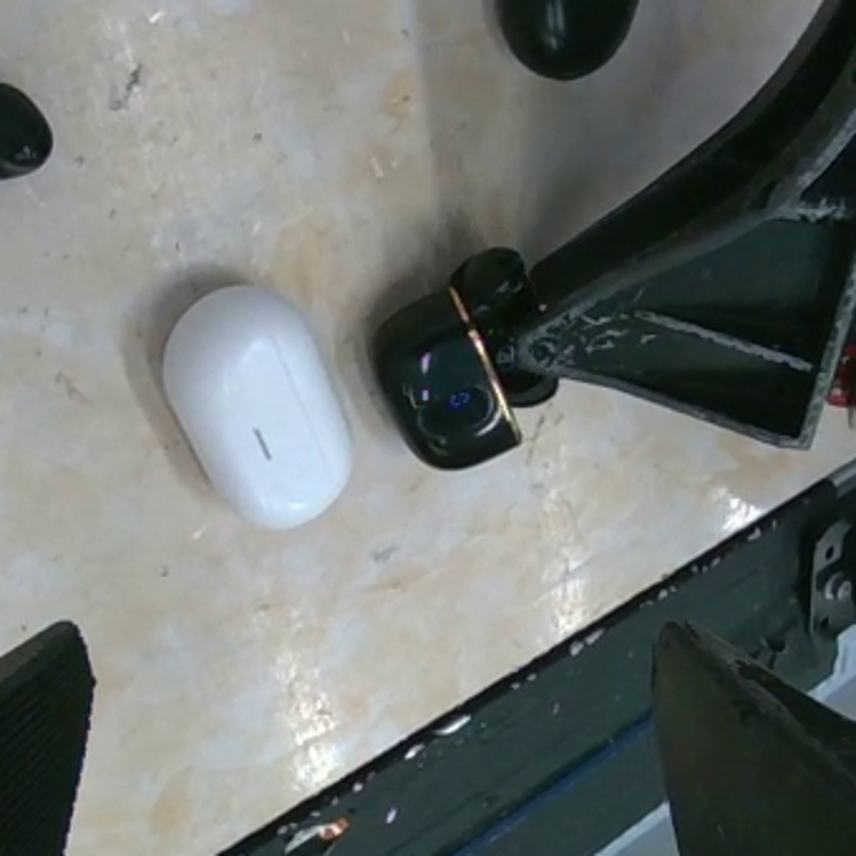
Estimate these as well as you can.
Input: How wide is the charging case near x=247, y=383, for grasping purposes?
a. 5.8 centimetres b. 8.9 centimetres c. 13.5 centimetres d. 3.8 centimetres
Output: d. 3.8 centimetres
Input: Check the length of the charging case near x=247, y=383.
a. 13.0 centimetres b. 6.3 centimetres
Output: b. 6.3 centimetres
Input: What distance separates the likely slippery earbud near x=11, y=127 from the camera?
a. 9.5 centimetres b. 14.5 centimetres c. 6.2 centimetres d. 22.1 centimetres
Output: d. 22.1 centimetres
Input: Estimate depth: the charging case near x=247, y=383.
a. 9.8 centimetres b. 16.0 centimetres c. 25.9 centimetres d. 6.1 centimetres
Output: c. 25.9 centimetres
